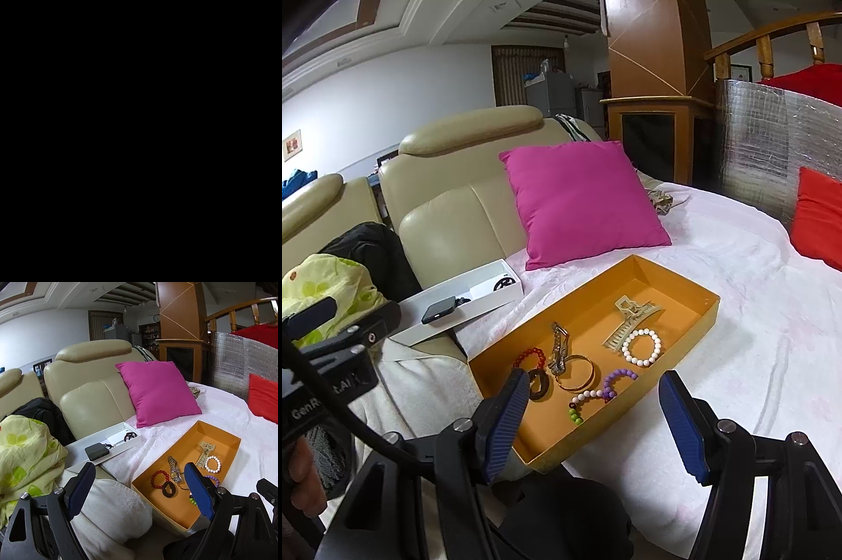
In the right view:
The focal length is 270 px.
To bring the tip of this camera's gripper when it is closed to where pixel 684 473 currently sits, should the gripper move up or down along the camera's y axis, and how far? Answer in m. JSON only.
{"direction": "down", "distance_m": 0.184}

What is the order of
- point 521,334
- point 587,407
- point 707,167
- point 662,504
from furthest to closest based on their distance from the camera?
point 707,167 → point 521,334 → point 587,407 → point 662,504

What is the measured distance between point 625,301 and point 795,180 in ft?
3.310

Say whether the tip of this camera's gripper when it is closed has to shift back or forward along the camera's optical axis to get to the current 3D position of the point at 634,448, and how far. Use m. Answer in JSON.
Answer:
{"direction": "forward", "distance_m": 0.150}

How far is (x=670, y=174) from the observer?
3.311ft

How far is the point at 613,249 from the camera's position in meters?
0.683

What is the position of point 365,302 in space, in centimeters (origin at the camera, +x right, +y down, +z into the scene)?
(-37.3, 3.2, 39.6)

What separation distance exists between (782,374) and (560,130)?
107.3 cm

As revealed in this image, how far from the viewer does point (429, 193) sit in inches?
27.15

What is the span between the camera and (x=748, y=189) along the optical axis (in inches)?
36.32

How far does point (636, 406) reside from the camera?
0.321 metres

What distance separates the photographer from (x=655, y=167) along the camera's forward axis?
1.048 metres

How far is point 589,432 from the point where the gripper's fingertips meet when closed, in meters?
0.213

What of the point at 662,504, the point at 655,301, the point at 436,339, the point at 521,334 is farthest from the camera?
the point at 436,339

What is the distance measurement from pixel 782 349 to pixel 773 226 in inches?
19.33

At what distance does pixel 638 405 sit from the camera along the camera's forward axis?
32.2cm

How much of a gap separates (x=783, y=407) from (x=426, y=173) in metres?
0.992

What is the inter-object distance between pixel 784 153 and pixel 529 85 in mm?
4403

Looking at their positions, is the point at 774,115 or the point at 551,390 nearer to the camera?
the point at 551,390

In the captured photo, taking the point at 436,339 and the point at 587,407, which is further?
the point at 436,339

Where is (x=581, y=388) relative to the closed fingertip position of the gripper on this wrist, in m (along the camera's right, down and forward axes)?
(0.010, 0.108, 0.234)

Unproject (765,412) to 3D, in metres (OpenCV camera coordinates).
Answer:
(0.277, 0.178, 0.249)

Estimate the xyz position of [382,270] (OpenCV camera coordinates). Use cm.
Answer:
(-45.7, -3.4, 56.1)

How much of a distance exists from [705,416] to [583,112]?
501.7 cm

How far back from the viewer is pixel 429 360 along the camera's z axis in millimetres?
450

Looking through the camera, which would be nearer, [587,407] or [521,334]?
[587,407]

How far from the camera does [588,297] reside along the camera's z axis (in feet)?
1.571
